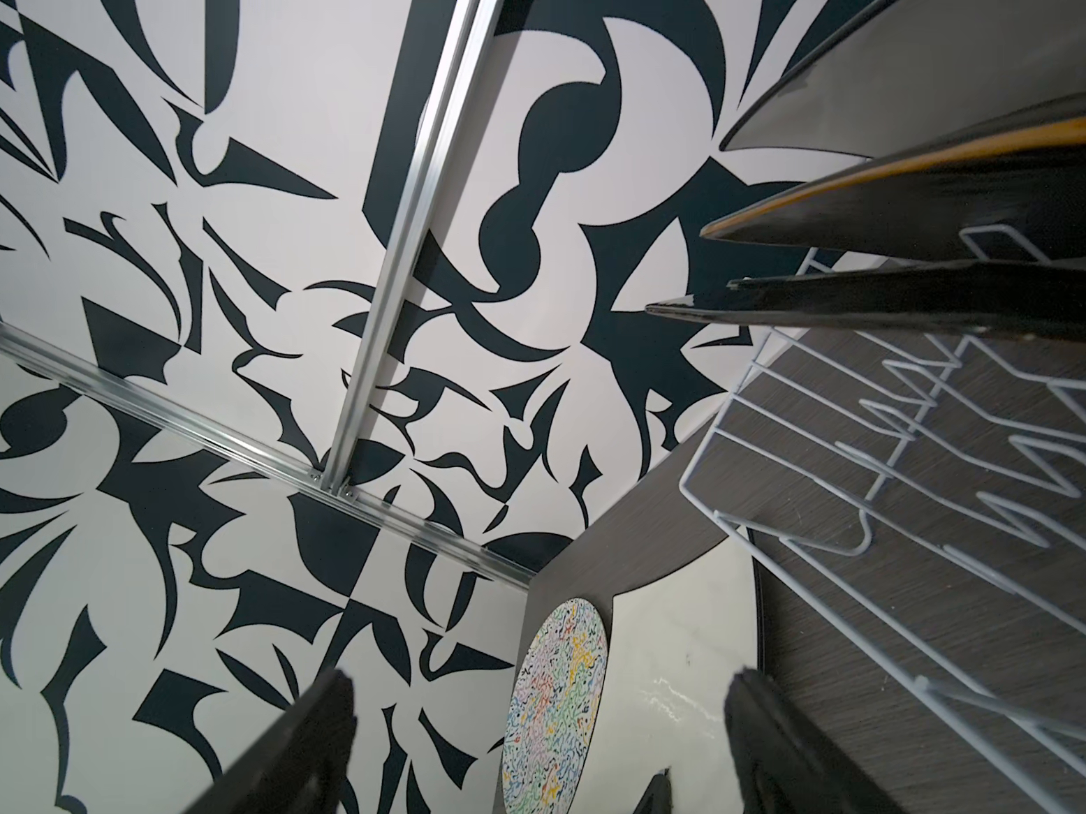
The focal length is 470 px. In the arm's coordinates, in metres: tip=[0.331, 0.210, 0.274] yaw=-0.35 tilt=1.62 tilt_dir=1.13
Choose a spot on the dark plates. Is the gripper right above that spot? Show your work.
Dark plates: at (953, 304)
Where the gripper would land: right of the picture
Error right in the picture ≈ 0.103 m, after correcting for the viewing angle (in raw pixels, the point is left of the landing spot)
Error up in the picture ≈ 0.033 m
Picture right, in the arm's axes = (cos(yaw), sin(yaw)) = (cos(-0.35), sin(-0.35)) = (0.939, -0.343)
Picture up, in the arm's axes = (-sin(yaw), cos(yaw)) = (0.343, 0.939)
Move = error right · picture right + error up · picture up = 0.103 · (0.939, -0.343) + 0.033 · (0.343, 0.939) = (0.108, -0.004) m
Target = tip + move = (0.331, 0.210) + (0.108, -0.004) = (0.439, 0.206) m
Distance to move = √(0.108² + (-0.004)²) = 0.108 m
Lined up (within 0.02 m)? 0.108 ≥ 0.02, so no
